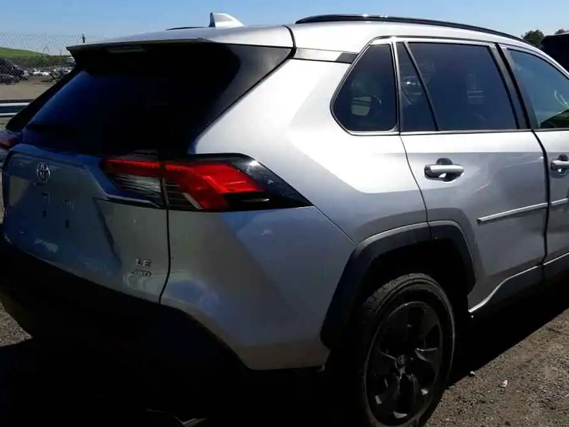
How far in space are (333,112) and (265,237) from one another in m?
0.64

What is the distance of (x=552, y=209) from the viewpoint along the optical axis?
12.8 feet

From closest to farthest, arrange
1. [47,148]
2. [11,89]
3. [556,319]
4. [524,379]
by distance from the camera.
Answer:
[47,148]
[524,379]
[556,319]
[11,89]

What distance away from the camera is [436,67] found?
343 centimetres

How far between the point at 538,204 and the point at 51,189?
2.49 m

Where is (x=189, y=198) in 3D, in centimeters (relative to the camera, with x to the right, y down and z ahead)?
(-32, -5, 241)

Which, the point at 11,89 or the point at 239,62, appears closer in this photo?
the point at 239,62

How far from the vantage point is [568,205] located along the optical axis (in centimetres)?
407

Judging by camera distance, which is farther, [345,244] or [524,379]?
[524,379]

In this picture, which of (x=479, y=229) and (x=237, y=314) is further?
(x=479, y=229)

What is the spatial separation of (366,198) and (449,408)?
4.42 ft

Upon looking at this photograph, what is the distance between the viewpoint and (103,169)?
257cm

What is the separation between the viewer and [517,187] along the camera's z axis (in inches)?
141

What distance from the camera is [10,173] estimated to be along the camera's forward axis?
3.17m

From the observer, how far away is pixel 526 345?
4.18 meters

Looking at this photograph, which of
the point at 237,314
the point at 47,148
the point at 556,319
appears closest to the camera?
the point at 237,314

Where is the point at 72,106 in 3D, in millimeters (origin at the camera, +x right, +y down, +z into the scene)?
(-886, -448, 2994)

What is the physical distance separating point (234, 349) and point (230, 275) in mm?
266

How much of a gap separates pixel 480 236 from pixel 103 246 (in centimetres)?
176

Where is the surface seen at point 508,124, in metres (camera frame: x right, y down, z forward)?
(1.22, -0.49, 3.74)

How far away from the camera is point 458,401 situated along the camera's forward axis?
3.52 metres

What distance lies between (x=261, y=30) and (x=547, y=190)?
1974mm

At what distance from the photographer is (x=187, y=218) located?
7.96ft
